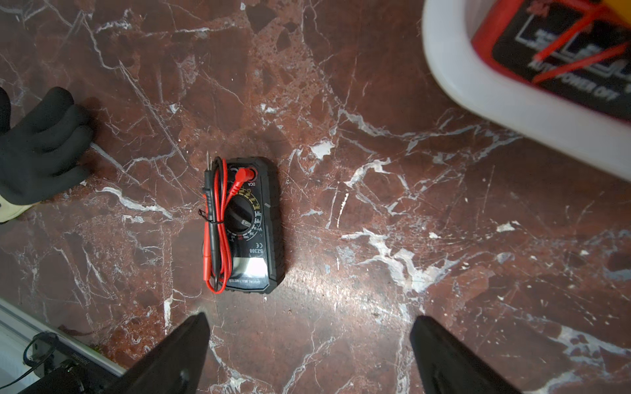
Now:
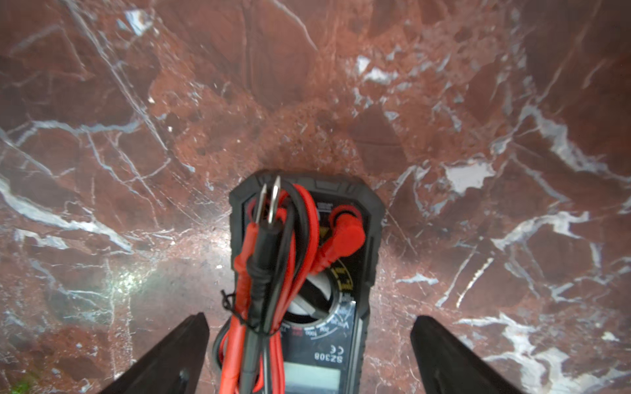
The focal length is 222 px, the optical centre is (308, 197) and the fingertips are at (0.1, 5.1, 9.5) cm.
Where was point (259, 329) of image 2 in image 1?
[213, 222]
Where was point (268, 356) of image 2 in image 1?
[218, 235]
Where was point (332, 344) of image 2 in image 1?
[256, 242]
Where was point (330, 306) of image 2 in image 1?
[252, 219]
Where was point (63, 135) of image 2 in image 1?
[144, 163]
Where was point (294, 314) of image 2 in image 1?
[238, 228]
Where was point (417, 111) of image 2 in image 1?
[291, 122]
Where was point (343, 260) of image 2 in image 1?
[253, 193]
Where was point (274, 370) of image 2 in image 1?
[222, 243]
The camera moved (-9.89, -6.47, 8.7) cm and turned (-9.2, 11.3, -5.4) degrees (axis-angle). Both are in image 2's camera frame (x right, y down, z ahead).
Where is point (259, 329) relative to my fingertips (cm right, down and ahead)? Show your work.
In image 1: (213, 222)
Lens distortion: small
Corrected for the turn = (213, 222) rotated by (9.2, -11.3, 5.4) degrees = (155, 175)
Shift in y = 175 - 329 = -154 px
Pixels from centre = 175 - 197 = -22 px
Depth = (focal length · move down - pixels from centre · move ahead) / shift = (222 · (-6.47) - (-22) · 8.7) / (-154) = (-1436.34 - (-191.4)) / (-154) = -1244.94 / (-154) = 8.1 cm
Right of the camera ≈ -1.8 cm
Down from the camera ≈ 4.5 cm
Offset = (right, down, depth) - fingertips = (-1.8, 4.5, 8.1) - (0.1, 5.1, 9.5) = (-1.9, -0.6, -1.4) cm
Between the fingers? maybe
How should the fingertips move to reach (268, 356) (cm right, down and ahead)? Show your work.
In image 1: (218, 235)
Lens distortion: small
Corrected for the turn = (218, 235) rotated by (9.2, -11.3, 5.4) degrees = (161, 189)
Shift in y = 189 - 356 = -167 px
Pixels from centre = 189 - 197 = -8 px
Depth = (focal length · move down - pixels from centre · move ahead) / shift = (222 · (-6.47) - (-8) · 8.7) / (-167) = (-1436.34 - (-69.6)) / (-167) = -1366.74 / (-167) = 8.2 cm
Right of the camera ≈ -1.4 cm
Down from the camera ≈ 5.5 cm
Offset = (right, down, depth) - fingertips = (-1.4, 5.5, 8.2) - (0.1, 5.1, 9.5) = (-1.5, 0.4, -1.3) cm
Between the fingers? yes
